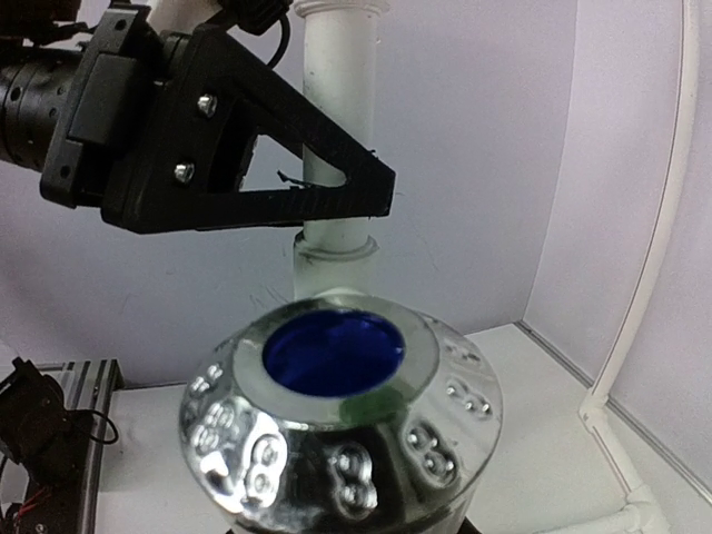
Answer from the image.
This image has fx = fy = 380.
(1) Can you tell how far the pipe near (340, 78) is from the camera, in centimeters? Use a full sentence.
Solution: The z-distance from the camera to the pipe near (340, 78) is 11.7cm.
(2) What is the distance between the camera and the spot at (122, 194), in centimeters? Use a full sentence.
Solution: As far as I can tell, the spot at (122, 194) is 9.8cm from the camera.
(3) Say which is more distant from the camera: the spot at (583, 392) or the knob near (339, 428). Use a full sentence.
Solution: Of the pair the spot at (583, 392) and the knob near (339, 428), the one farther out is the spot at (583, 392).
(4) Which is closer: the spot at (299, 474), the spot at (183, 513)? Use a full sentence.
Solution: Looking at the spot at (299, 474) and the spot at (183, 513), what sits nearer the lens is the spot at (299, 474).
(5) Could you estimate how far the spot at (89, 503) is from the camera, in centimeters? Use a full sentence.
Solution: As far as I can tell, the spot at (89, 503) is 30.4cm from the camera.
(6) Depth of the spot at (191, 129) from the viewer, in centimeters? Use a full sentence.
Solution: Relative to the camera, the spot at (191, 129) sits at a depth of 10.0cm.
